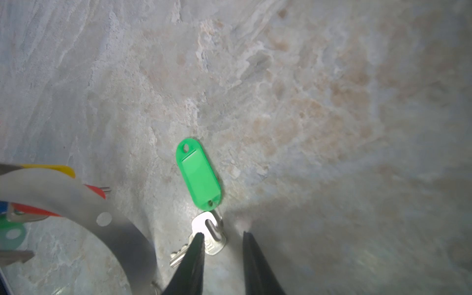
How far forward along the tool axis does the silver key at (207,224) sit relative to the gripper's fingertips? Answer in a sentence.
Looking down the gripper's axis, the fingertips are behind the silver key at (207,224) by 1.5 cm.
How far forward along the tool axis does the bright green tag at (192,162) sit relative to the gripper's fingertips? Answer in a sentence.
Looking down the gripper's axis, the fingertips are behind the bright green tag by 3.5 cm.
You're looking through the wrist camera. How would you move to aim straight at the bright green tag? Answer in a sentence.
Getting the TCP in line with the bright green tag takes 2.0 cm left and 2.8 cm up.
